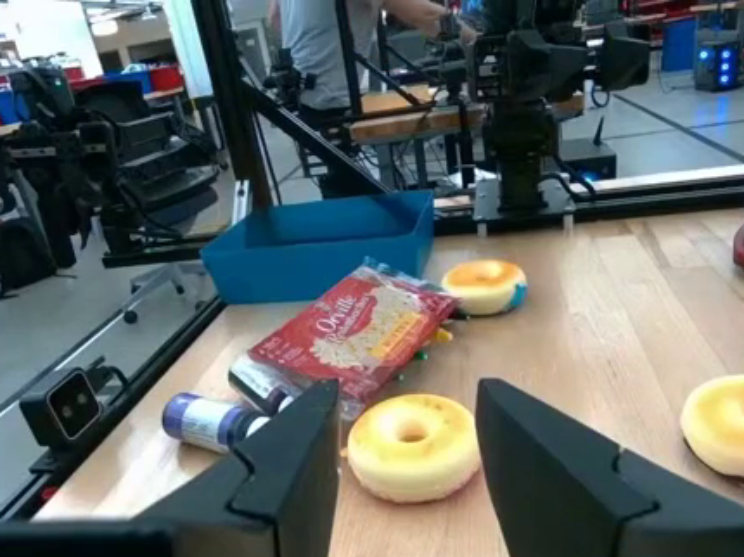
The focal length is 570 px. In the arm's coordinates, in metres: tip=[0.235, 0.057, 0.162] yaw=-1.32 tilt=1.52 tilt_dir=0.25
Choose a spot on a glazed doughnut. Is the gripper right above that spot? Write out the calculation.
Glazed doughnut: pixel (487, 282)
Spot straight below the gripper: below the image
Gap right in the image ≈ 0.084 m
Gap up in the image ≈ 0.408 m
Image right, in the arm's axes = (cos(yaw), sin(yaw)) = (cos(-1.32), sin(-1.32)) = (0.248, -0.969)
Image up, in the arm's axes = (-sin(yaw), cos(yaw)) = (0.969, 0.248)
Move = gap right · image right + gap up · image up = 0.084 · (0.248, -0.969) + 0.408 · (0.969, 0.248) = (0.416, 0.020) m
New position = tip + move = (0.235, 0.057) + (0.416, 0.020) = (0.651, 0.077) m
Length of the move = √(0.416² + 0.020²) = 0.416 m
Lined up (within 0.02 m)? 0.416 ≥ 0.02, so no
